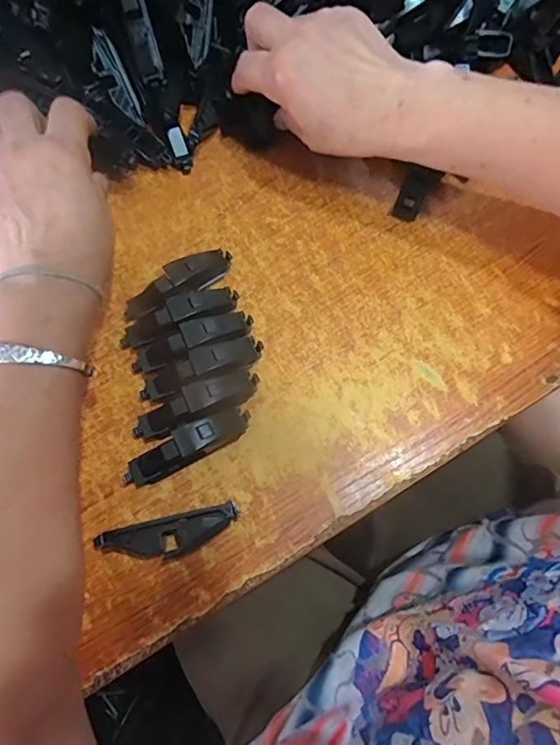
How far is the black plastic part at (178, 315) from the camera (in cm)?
33.1
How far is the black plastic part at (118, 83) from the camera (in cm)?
37.6
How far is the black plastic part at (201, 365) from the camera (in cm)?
31.8
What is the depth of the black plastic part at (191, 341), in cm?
32.4
